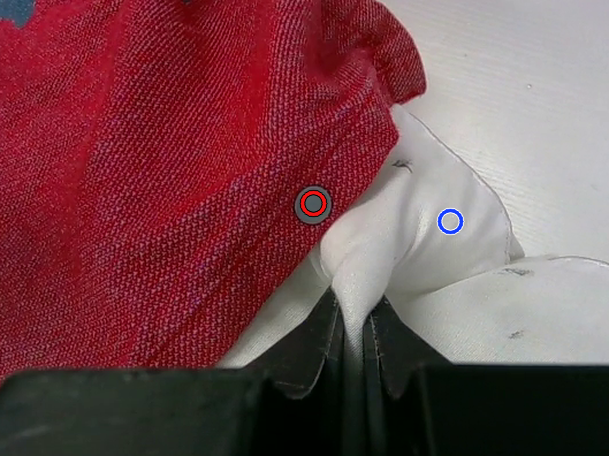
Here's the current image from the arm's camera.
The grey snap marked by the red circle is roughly 0.4 inches across.
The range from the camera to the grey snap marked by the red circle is 5.6 inches.
